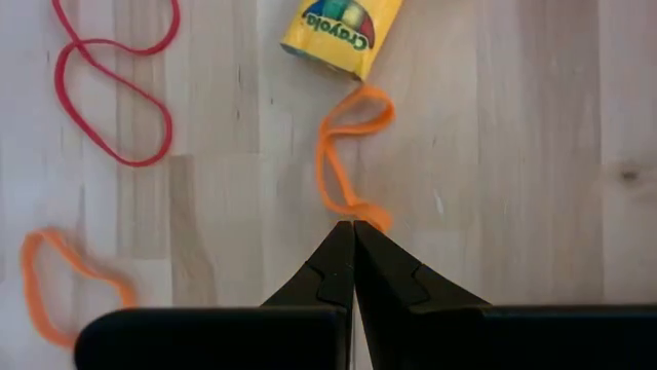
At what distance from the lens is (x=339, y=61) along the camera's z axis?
4.80 inches

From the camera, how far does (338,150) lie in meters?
0.139

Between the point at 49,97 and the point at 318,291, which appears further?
the point at 49,97

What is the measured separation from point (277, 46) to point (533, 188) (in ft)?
0.386

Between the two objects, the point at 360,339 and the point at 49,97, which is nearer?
the point at 360,339

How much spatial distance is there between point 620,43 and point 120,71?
20.7cm

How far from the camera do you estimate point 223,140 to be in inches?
5.79

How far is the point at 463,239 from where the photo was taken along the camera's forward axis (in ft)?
0.433

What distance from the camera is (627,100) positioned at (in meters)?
0.122

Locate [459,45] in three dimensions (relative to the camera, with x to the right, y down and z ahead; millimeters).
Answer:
(52, -54, 131)

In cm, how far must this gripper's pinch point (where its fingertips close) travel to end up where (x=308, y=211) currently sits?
3.8

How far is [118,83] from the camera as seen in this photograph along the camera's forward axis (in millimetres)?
155

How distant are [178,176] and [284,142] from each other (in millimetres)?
52

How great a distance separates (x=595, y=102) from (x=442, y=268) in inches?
3.33

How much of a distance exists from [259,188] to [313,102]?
0.043 meters

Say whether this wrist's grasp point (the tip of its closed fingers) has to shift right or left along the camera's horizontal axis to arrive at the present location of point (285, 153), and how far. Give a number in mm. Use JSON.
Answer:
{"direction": "left", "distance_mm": 28}

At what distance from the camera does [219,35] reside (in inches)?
5.77

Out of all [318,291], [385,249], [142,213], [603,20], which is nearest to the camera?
[318,291]

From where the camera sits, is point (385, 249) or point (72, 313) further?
point (72, 313)

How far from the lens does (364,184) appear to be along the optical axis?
0.138 metres

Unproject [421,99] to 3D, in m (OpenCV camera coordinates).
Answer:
(0.038, -0.033, 0.134)

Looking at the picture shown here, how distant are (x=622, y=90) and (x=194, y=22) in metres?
0.174

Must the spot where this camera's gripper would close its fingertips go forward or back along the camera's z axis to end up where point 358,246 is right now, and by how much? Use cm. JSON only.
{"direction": "back", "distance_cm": 2.1}

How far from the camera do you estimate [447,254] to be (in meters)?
0.133

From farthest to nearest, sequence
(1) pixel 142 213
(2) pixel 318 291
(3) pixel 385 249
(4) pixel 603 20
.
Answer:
(1) pixel 142 213
(4) pixel 603 20
(3) pixel 385 249
(2) pixel 318 291

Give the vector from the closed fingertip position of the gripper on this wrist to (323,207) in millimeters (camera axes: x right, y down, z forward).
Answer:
(-12, -8, 31)

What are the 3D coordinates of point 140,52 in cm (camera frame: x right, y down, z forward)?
(-8.6, -6.0, 15.3)
